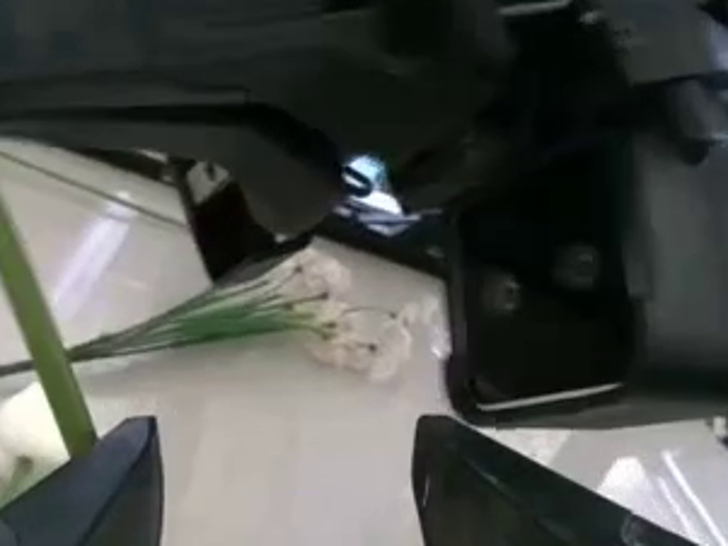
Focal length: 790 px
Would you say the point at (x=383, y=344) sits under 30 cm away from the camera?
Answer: no
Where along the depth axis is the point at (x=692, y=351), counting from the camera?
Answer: Looks like 13.9 cm.
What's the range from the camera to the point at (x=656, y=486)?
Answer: Looks like 47.2 cm.
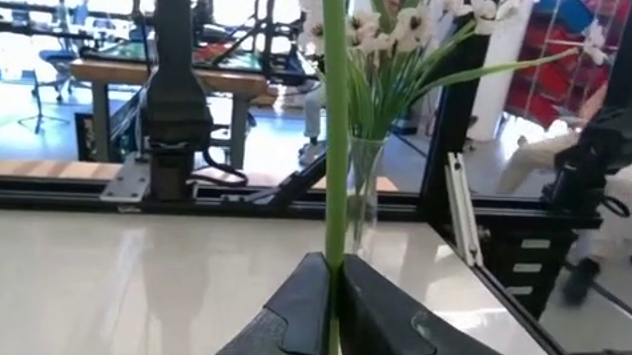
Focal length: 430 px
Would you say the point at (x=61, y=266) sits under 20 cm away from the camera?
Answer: no
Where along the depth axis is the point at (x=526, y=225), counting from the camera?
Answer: Looks like 64.2 cm.
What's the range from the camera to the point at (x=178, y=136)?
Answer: Looks like 51.1 cm.
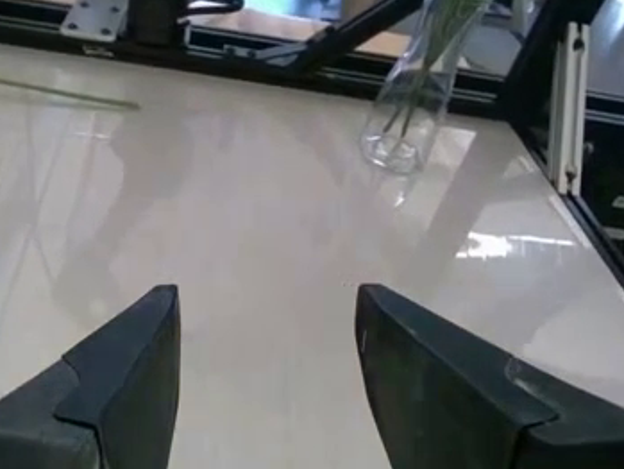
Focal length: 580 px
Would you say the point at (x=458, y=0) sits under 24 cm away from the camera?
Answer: no
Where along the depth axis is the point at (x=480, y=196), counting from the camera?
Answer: Looks like 49.2 cm.
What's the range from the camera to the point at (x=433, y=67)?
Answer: Looks like 42.9 cm.
